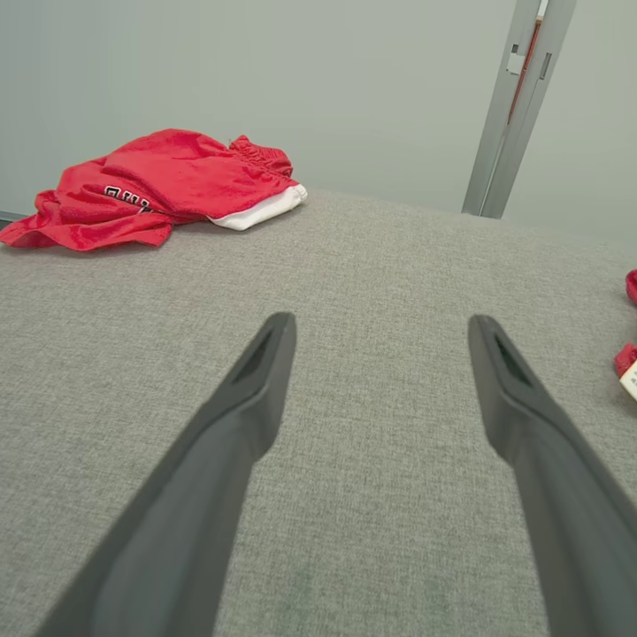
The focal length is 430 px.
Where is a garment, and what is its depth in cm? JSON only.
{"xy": [170, 180], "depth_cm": 33.0}
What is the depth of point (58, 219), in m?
0.32
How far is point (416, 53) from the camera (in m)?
0.63
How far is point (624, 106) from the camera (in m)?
0.63
